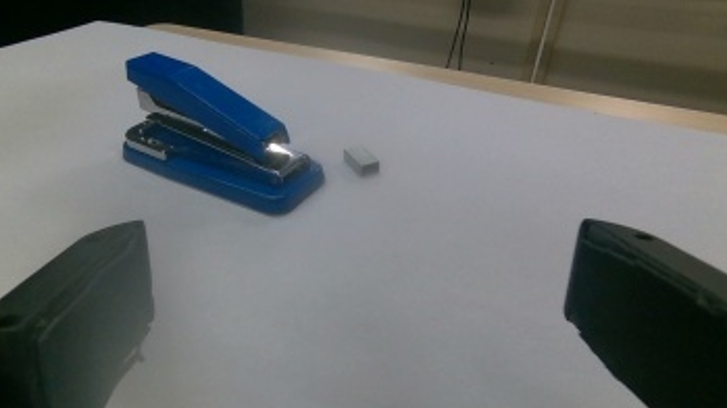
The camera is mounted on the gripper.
Q1. Which direction should the small grey staple block seen at <359, 159> be nudged, left or right, to bring it sideways toward the stapler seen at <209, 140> in the picture?
A1. left

Q2. After swapping the small grey staple block seen at <359, 159> with the stapler, is the small grey staple block seen at <359, 159> on the left or right side of the stapler, as seen by the camera?
A2. left

